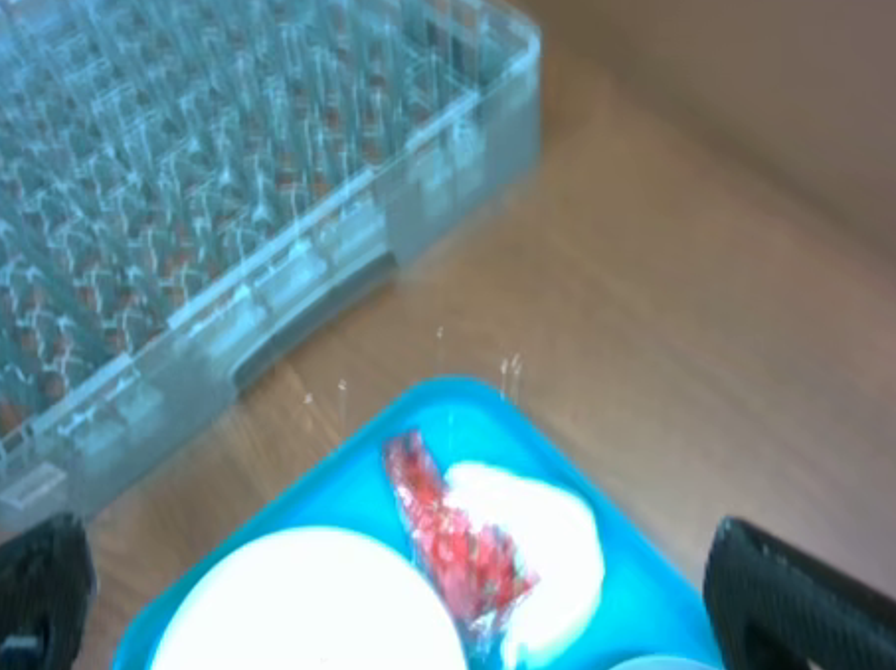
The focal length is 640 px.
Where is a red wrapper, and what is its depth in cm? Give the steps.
Location: (465, 548)
Endpoints: (398, 437), (505, 617)
Apparent size = √((505 − 398)² + (617 − 437)²) = 209 px
Physical size ≈ 12.8 cm
Distance = focal length × physical size / apparent size = 640 × 12.8 / 209 = 39.2 cm
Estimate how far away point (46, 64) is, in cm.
64.7
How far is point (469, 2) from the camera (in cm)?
48.8
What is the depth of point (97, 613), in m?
0.412
